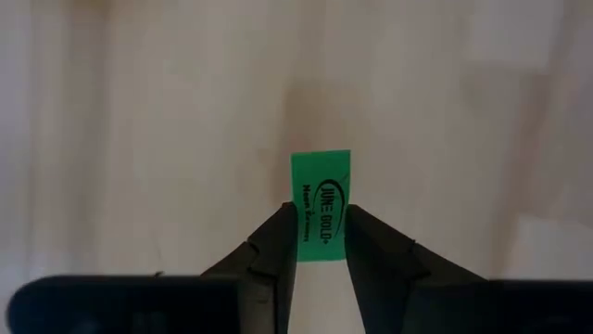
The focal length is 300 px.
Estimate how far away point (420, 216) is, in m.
0.177
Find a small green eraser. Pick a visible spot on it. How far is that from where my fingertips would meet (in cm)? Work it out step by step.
Where the fingertips would meet: pixel (326, 222), depth ≈ 11.0 cm
Small green eraser: pixel (321, 181), depth ≈ 10.3 cm
Ahead = object depth − fingertip depth = 10.3 − 11.0 = -0.7 cm
Right of the fingertips ≈ -0.2 cm
Down from the fingertips ≈ -1.5 cm
Total distance = √(ahead² + right² + down²) = √((-0.7)² + (-0.2)² + (-1.5)²) = 1.7 cm
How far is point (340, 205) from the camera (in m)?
0.105
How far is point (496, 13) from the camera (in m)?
0.158
